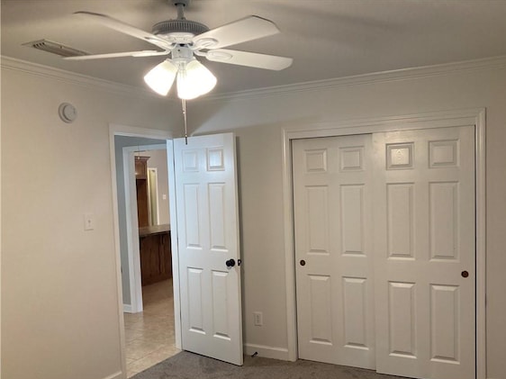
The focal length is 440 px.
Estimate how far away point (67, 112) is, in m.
3.10
